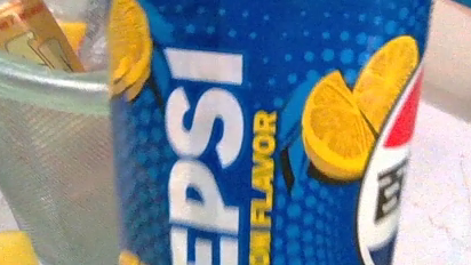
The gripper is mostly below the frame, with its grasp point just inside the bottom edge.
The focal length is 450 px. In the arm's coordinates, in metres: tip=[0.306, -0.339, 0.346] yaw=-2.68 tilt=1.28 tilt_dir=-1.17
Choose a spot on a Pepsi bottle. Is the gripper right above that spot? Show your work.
Pepsi bottle: at (261, 157)
Spot straight below the gripper: (258, 253)
Gap right in the picture ≈ -0.006 m
Gap up in the picture ≈ -0.001 m
Picture right, in the arm's axes = (cos(yaw), sin(yaw)) = (cos(-2.68), sin(-2.68)) = (-0.895, -0.445)
Picture up, in the arm's axes = (-sin(yaw), cos(yaw)) = (0.445, -0.895)
Move = gap right × picture right + gap up × picture up = -0.006 × (-0.895, -0.445) + (-0.001) × (0.445, -0.895) = (0.005, 0.004) m
Target = tip + move = (0.306, -0.339) + (0.005, 0.004) = (0.311, -0.335) m
Length of the move = √(0.005² + 0.004²) = 0.006 m
Lined up (within 0.02 m)? 0.006 < 0.02, so yes
